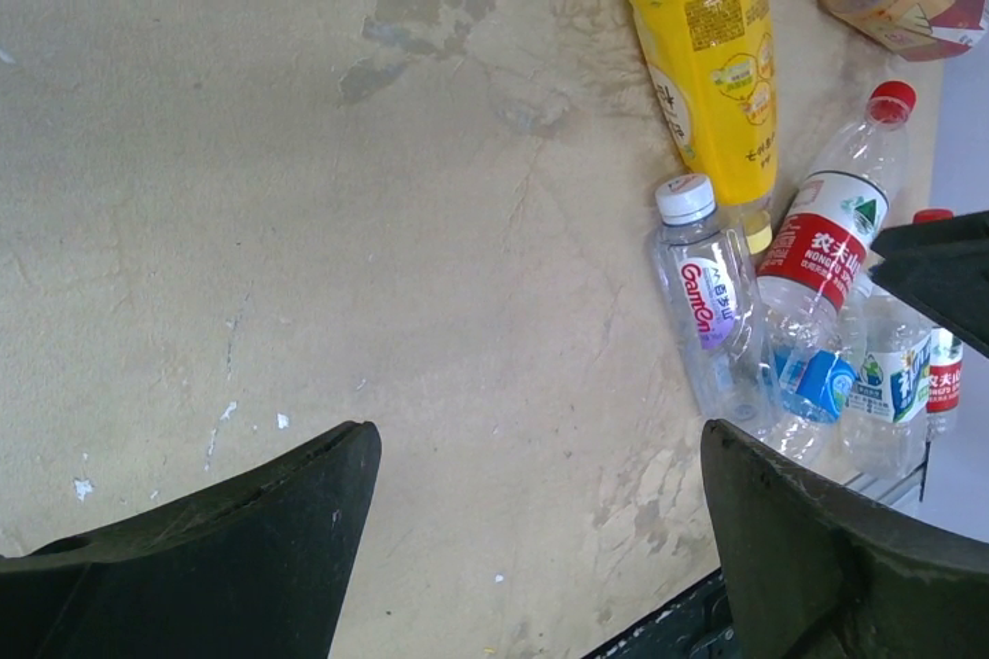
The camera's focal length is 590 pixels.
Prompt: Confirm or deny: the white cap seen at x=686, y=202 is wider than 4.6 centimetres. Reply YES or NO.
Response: NO.

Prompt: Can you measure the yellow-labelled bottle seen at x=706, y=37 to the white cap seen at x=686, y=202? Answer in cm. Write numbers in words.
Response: Eight centimetres.

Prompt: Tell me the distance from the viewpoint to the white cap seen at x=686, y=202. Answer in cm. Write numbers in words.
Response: Thirty-three centimetres.

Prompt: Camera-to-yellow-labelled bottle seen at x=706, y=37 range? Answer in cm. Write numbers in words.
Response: Twenty-nine centimetres.

